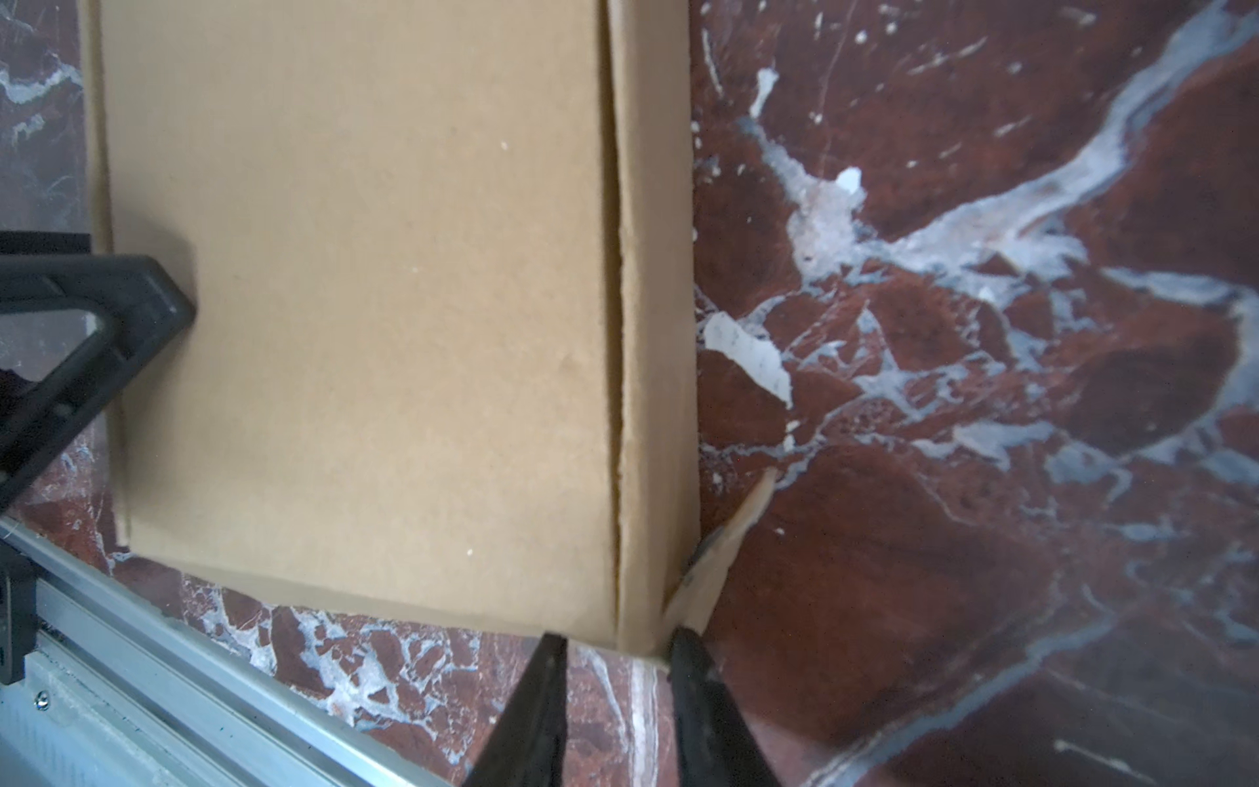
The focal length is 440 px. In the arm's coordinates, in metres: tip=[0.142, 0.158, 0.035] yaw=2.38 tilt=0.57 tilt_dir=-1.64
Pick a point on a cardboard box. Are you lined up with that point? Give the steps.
Cardboard box: at (400, 181)
Where the gripper would land: (657, 589)
Error right in the image ~ -0.040 m
Error up in the image ~ 0.091 m
Image right, in the arm's axes = (cos(yaw), sin(yaw)) = (cos(2.38), sin(2.38)) = (-0.724, 0.690)
Image up, in the arm's axes = (-sin(yaw), cos(yaw)) = (-0.690, -0.724)
Move = error right * image right + error up * image up = -0.040 * (-0.724, 0.690) + 0.091 * (-0.690, -0.724) = (-0.034, -0.093) m
Goal = tip + move = (0.142, 0.158) + (-0.034, -0.093) = (0.108, 0.065) m
Length of the move = sqrt((-0.034)**2 + (-0.093)**2) = 0.099 m
Lined up (within 0.02 m)? 0.099 >= 0.02, so no
